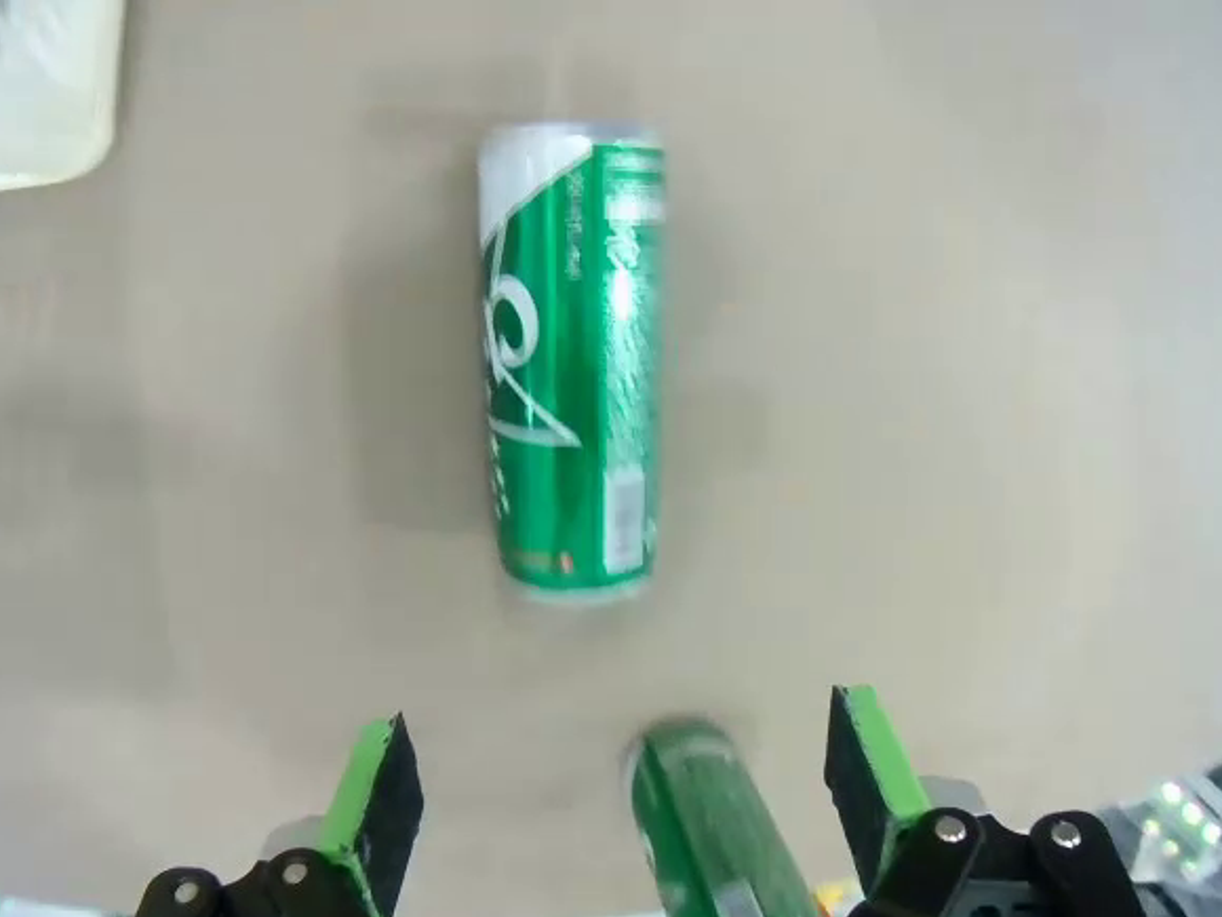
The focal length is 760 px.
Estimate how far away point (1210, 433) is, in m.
0.33
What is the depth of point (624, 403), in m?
0.21
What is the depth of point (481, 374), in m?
0.25
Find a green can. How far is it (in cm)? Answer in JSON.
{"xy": [569, 190], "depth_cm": 18.3}
